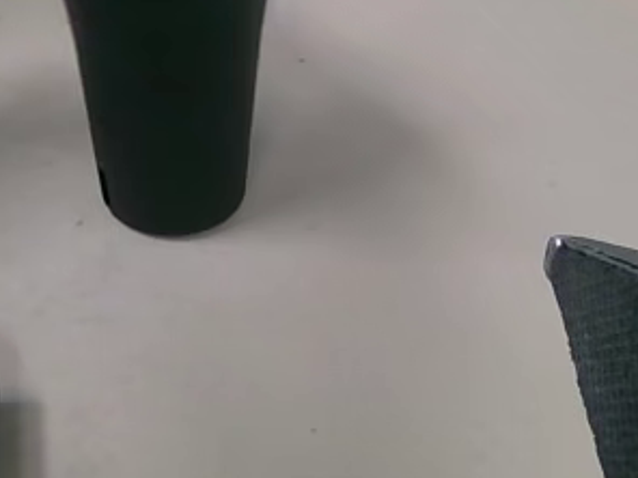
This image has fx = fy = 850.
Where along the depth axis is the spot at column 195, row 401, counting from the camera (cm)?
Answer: ~27.2 centimeters
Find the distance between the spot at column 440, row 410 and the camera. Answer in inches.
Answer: ~11.0 inches
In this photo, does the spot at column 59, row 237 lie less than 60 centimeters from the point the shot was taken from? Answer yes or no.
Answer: yes
